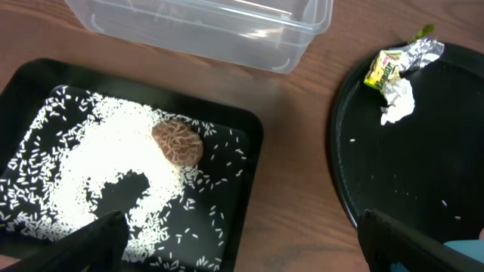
* **the shallow black rectangular tray seen at column 44, row 74 lateral offset from the gripper axis:** 22.8 cm to the left
* **the shallow black rectangular tray seen at column 44, row 74 ahead of fingertips along the tool axis:** 21.0 cm
* **TCP delta to the yellow wrapper seen at column 383, row 70:** 18.6 cm to the right, 0.8 cm up, 25.9 cm forward
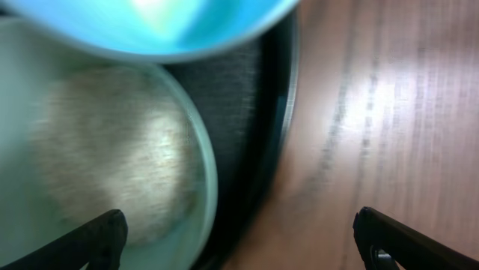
* **the bowl seen at column 39, row 60 lateral offset from the gripper axis:** 9.6 cm to the left
* **the bowl seen at column 39, row 60 ahead of fingertips along the tool axis:** 4.9 cm
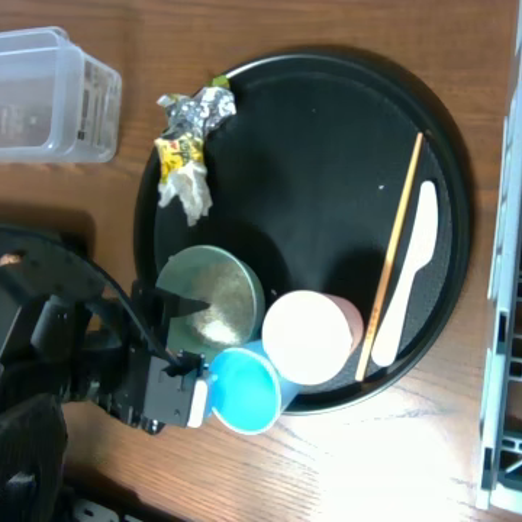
* **the round black tray seen at column 309, row 152 lateral offset from the gripper axis:** 0.4 cm to the right
* **the round black tray seen at column 309, row 152 ahead of fingertips along the tool axis:** 40.8 cm
